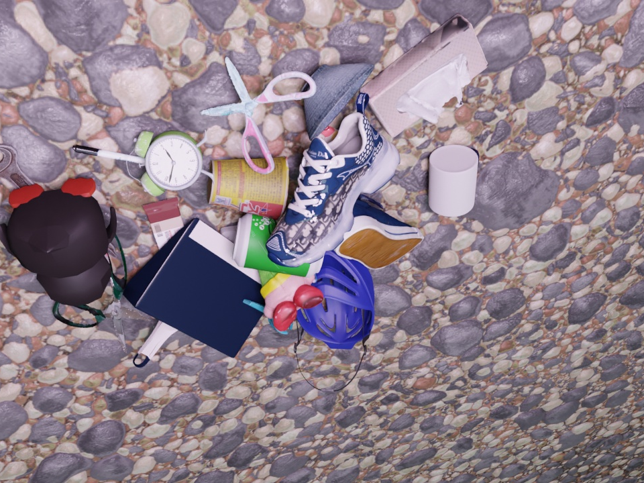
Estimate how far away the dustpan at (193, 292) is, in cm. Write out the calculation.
Edges: (199, 219), (136, 365)
Real size across the view ~ 27.5 cm
Size in the image = sqrt((199 - 136)**2 + (365 - 219)**2) = 159 px
Focal length ~ 620 px
Depth = focal length * real size / size in the image = 620 * 27.5 / 159 = 107.2 cm
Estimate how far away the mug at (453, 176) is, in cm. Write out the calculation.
Edges: (452, 144), (452, 217)
Real size across the view ~ 12.6 cm
Size in the image = 217 - 144 = 73 px
Depth = focal length * real size / size in the image = 620 * 12.6 / 73 = 107.0 cm
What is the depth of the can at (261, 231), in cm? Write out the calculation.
Edges: (234, 241), (322, 260)
Real size across the view ~ 14.4 cm
Size in the image = sqrt((322 - 234)**2 + (260 - 241)**2) = 90 px
Depth = focal length * real size / size in the image = 620 * 14.4 / 90 = 99.2 cm
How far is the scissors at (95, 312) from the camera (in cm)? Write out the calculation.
Edges: (119, 238), (117, 337)
Real size across the view ~ 15.9 cm
Size in the image = sqrt((119 - 117)**2 + (337 - 238)**2) = 99 px
Depth = focal length * real size / size in the image = 620 * 15.9 / 99 = 99.6 cm
